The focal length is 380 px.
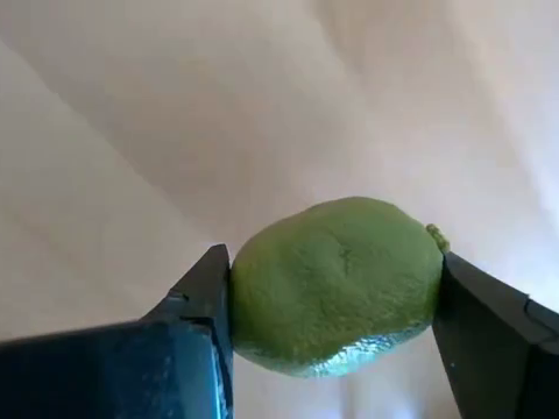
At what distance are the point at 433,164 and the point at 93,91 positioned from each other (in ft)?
0.520

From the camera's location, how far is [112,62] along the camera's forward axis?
15.5 cm

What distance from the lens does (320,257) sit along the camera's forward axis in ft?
0.283

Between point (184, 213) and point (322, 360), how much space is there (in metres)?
0.118

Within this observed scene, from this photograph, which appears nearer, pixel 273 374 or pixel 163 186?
pixel 163 186

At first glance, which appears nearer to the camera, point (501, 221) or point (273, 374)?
point (501, 221)

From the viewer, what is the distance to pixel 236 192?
18.2 cm

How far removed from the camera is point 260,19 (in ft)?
0.508

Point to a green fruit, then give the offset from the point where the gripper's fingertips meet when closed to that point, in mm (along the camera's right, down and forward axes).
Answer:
(337,283), offset (-7, -2, -24)

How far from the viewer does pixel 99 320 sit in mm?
201

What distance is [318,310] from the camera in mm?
83

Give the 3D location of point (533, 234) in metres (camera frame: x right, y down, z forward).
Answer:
(0.151, 0.015, 0.211)

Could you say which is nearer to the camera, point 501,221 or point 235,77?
point 235,77

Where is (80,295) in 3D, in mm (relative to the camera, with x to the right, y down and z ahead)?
(-97, 42, 193)

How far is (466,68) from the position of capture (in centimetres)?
17.1

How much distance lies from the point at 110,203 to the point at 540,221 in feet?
0.760

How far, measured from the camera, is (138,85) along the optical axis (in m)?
0.160

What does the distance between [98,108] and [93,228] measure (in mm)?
55
